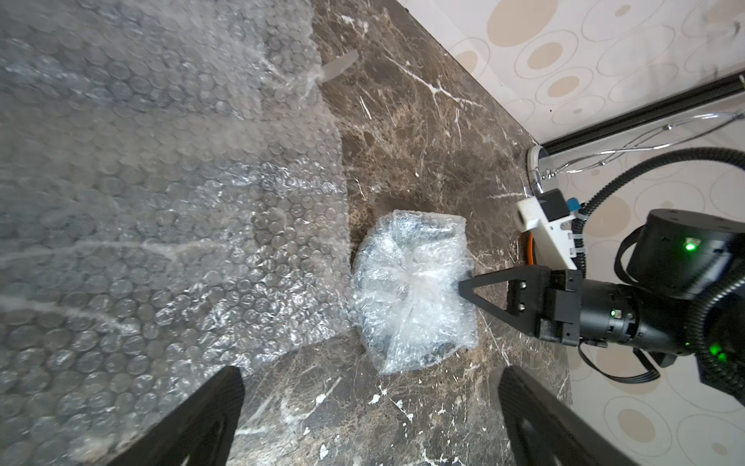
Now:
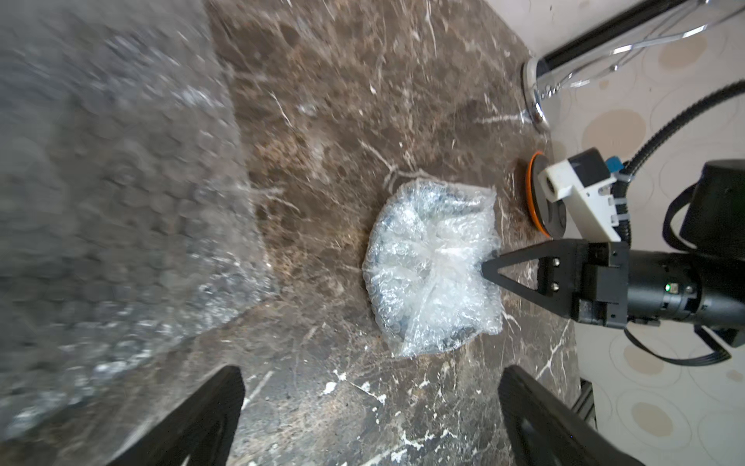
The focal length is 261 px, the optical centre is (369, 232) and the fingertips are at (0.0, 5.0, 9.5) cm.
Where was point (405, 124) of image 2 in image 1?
[437, 199]
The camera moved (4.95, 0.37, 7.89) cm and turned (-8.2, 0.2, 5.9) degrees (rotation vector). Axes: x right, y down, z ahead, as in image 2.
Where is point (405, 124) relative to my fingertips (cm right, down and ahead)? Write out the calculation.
Match in image 1: (437, 199)
Lens distortion: small, but non-square pixels can throw off triangulation
Depth by eye ~ 28.4 cm
Right of the camera ~ 3.9 cm
Down from the camera ~ -11.1 cm
Offset = (right, down, depth) - fingertips = (3.9, -11.1, 28.4) - (0.0, 5.0, 9.5) = (3.9, -16.1, 18.9) cm
Between the fingers? no
